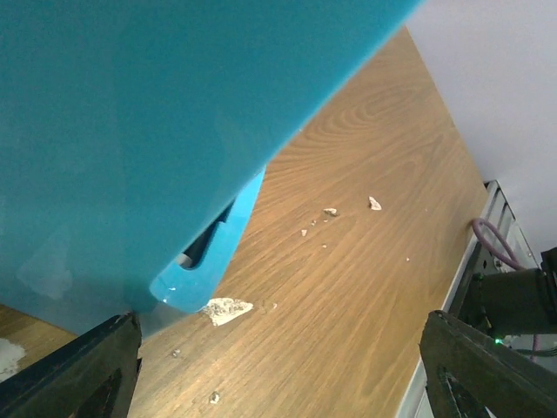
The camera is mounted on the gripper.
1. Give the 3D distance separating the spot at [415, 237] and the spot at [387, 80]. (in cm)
19.4cm
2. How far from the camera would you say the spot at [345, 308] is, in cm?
23.0cm
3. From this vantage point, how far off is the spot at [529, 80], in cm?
49.8cm
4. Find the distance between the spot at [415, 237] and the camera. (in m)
0.328m
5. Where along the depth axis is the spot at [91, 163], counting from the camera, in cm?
6.2cm
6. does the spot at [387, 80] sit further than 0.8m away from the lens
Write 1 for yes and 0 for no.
0
